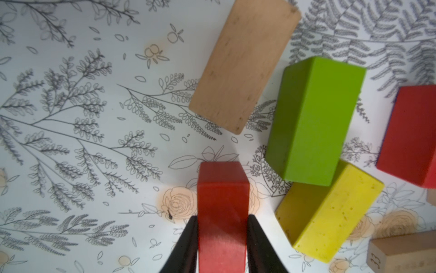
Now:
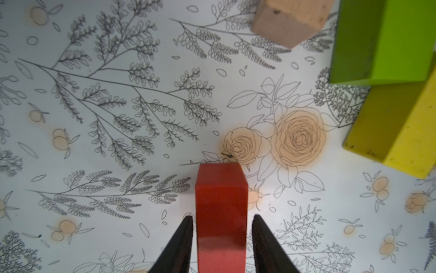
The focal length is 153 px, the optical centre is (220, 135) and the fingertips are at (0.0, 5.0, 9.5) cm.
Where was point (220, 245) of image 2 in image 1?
out of view
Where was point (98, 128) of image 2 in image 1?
[39, 171]
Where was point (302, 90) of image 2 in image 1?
[240, 161]
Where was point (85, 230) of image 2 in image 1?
[18, 261]
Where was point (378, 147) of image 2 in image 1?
[292, 230]
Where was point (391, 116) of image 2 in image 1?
[306, 206]
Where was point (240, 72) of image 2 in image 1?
[183, 138]
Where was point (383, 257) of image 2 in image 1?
out of view
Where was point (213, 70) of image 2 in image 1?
[157, 134]
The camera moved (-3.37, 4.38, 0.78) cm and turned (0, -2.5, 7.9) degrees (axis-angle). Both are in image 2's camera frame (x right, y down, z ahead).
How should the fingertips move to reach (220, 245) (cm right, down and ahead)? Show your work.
In image 1: out of view, so can't triangulate
Estimated depth: about 8.8 cm
Right of the camera: about 0.0 cm
Down from the camera: about 5.9 cm
Offset = (right, down, depth) - fingertips = (0.0, 5.9, 8.8) - (0.0, 5.0, 9.5) = (0.0, 0.9, -0.7) cm
Is that point where the fingertips would close? yes
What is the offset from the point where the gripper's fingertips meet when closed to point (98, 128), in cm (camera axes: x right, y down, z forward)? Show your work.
In image 1: (39, 171)
Lens distortion: small
With the camera's turn undone = (39, 171) rotated by (0, 2.5, -7.9) degrees = (60, 192)
Disparity in y = 192 - 128 = 64 px
Pixels from centre = 192 - 135 = 57 px
Depth = (focal length * move down - pixels from centre * move ahead) / disparity = (153 * 4.38 - 57 * 0.78) / 64 = (670.14 - 44.46) / 64 = 625.68 / 64 = 9.8 cm
Right of the camera = (x - centre x) * depth / focal length = (98 - 220) * 9.8 / 153 = -7.8 cm
Down from the camera = (y - centre y) * depth / focal length = (128 - 135) * 9.8 / 153 = -0.4 cm
Offset = (right, down, depth) - fingertips = (-7.8, -0.4, 9.8) - (0.0, 5.0, 9.5) = (-7.8, -5.4, 0.3) cm
Is that point where the fingertips would close? no
